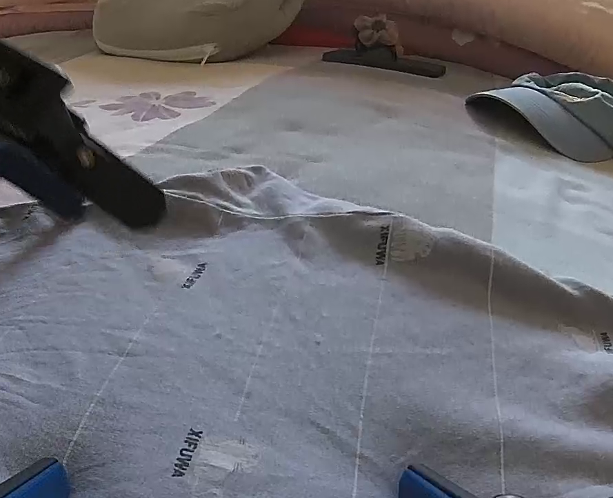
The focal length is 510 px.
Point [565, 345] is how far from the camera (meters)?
0.193 meters.
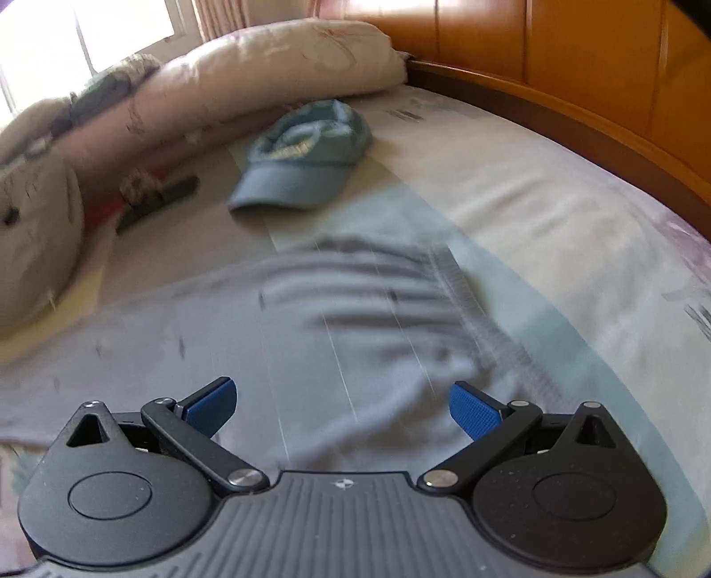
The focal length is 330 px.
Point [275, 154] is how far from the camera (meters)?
0.399 meters.
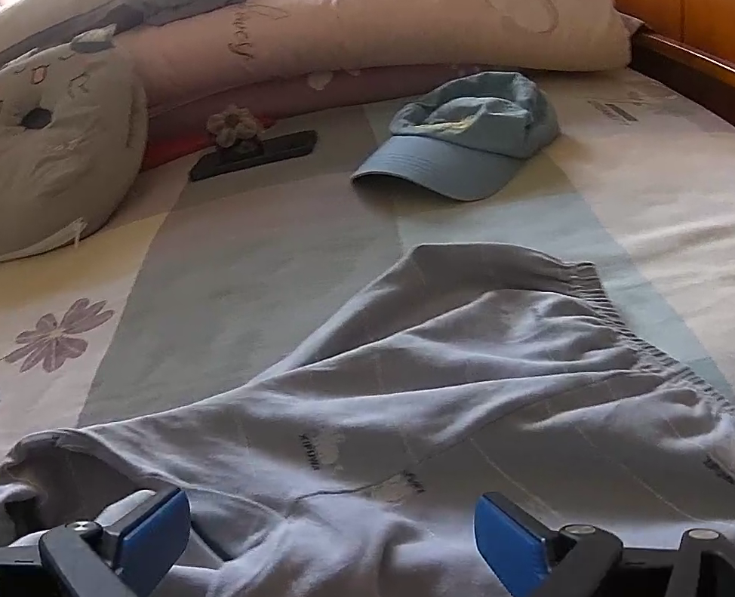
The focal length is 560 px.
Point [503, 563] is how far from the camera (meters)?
0.114 meters.
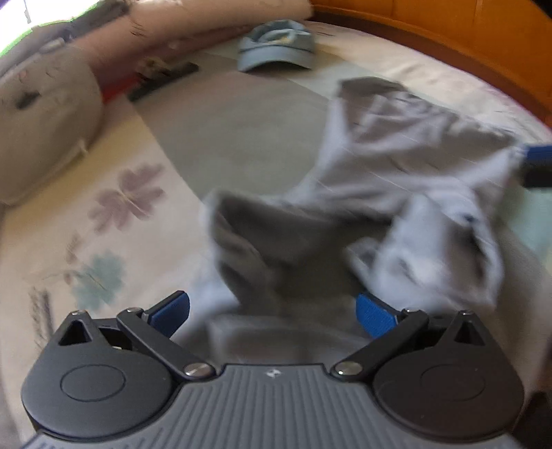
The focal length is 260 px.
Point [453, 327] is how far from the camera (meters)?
0.073 meters.
